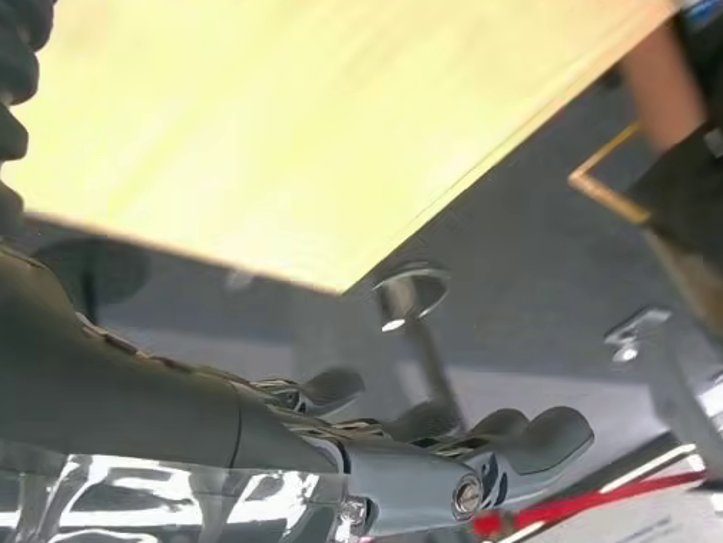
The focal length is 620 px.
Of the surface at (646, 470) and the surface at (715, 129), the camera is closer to the surface at (715, 129).
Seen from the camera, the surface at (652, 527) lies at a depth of 2.7 m.
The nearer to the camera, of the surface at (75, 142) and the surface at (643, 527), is the surface at (75, 142).
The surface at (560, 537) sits 2.9 m from the camera.
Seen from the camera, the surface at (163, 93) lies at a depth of 0.4 m.
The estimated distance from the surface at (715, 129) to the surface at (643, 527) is 2.7 m.
